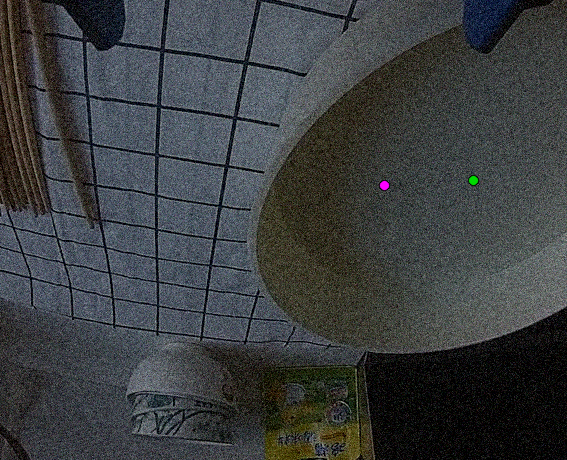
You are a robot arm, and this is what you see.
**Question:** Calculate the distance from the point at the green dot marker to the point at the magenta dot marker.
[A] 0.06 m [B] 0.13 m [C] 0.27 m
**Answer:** A

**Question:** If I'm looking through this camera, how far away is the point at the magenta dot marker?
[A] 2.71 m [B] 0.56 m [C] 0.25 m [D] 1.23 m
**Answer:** C

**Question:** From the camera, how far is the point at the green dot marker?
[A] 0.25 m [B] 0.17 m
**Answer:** A

